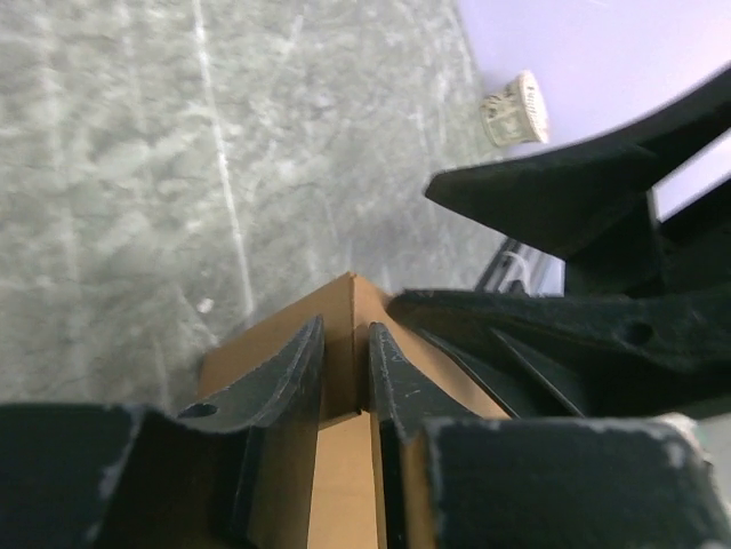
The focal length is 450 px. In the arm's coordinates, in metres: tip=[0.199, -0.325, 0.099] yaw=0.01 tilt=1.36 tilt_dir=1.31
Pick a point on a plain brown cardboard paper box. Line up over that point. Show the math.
Plain brown cardboard paper box: pixel (348, 303)
Where the gripper would land: (346, 330)
Gap right in the picture ≈ 0.000 m
Gap up in the picture ≈ 0.009 m
Picture right, in the arm's axes = (cos(yaw), sin(yaw)) = (cos(0.01), sin(0.01)) = (1.000, 0.010)
Picture up, in the arm's axes = (-sin(yaw), cos(yaw)) = (-0.010, 1.000)
Move = gap right · picture right + gap up · picture up = 0.000 · (1.000, 0.010) + 0.009 · (-0.010, 1.000) = (0.000, 0.009) m
Goal = tip + move = (0.199, -0.325) + (0.000, 0.009) = (0.199, -0.316) m
Distance to move = √(0.000² + 0.009²) = 0.009 m
Already lined up (within 0.02 m)? 0.009 < 0.02, so yes
